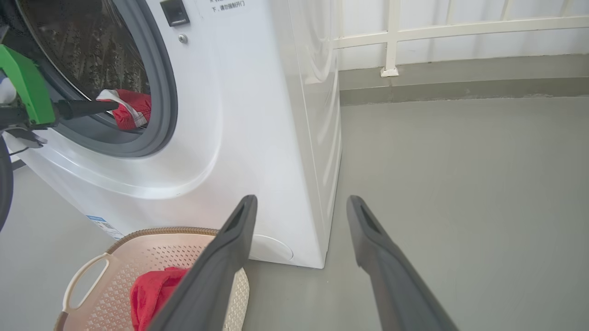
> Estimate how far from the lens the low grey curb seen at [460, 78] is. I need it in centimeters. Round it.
85
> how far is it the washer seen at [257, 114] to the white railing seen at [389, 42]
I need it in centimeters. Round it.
96
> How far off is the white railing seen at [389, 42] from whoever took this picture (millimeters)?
916
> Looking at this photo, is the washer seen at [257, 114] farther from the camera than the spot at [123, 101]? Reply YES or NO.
NO
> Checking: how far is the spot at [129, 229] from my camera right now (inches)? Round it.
21
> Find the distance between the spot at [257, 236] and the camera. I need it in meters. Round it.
0.41
